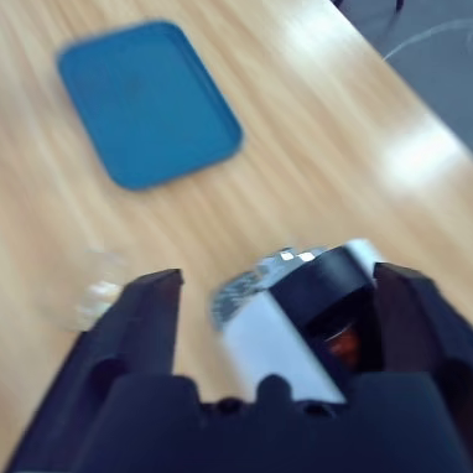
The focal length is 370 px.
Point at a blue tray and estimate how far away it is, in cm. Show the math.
Location: (159, 120)
Opposite edges: (88, 131), (208, 73)
Size in the image = √((208 − 88)² + (131 − 73)²) = 133 px
Actual size ≈ 17.1 cm
Depth = focal length × actual size ÷ size in the image = 370 × 17.1 ÷ 133 = 47.6 cm
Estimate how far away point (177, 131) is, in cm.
45.5
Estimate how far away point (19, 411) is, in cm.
34.2
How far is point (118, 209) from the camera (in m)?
0.42
